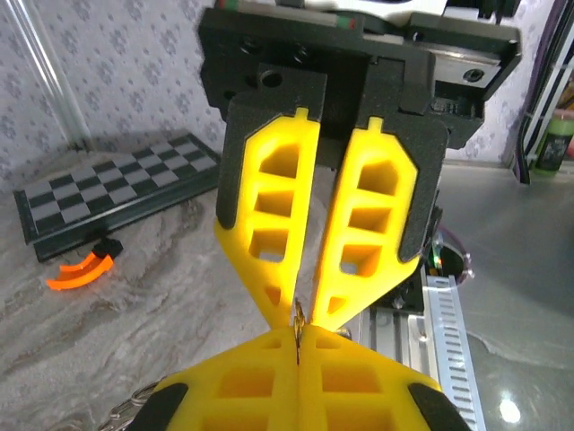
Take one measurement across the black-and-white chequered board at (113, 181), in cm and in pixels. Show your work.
Physical size ≈ 35.2 cm
Edge pixels: (21, 218), (206, 146)
Size in the image = √((206 - 21)² + (218 - 146)²) = 199 px
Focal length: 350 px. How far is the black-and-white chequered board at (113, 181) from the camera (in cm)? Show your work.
Depth = focal length × physical size / size in the image = 350 × 35.2 / 199 = 61.9 cm
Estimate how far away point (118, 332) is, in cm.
45.2
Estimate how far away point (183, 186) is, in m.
0.649
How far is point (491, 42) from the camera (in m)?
0.103
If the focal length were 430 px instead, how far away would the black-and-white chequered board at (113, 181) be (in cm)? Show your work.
Depth = focal length × physical size / size in the image = 430 × 35.2 / 199 = 76.1 cm
